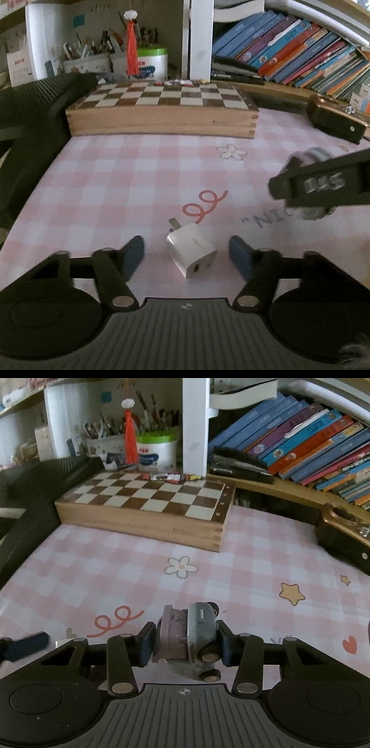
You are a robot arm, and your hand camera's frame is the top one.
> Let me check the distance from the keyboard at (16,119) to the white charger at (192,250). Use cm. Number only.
37.1
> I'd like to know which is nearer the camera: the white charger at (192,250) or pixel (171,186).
white charger at (192,250)
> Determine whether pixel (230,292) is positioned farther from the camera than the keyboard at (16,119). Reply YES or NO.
NO
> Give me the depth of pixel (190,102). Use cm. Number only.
27.6
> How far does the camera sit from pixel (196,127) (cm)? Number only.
28.6
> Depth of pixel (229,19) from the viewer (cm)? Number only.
31.9
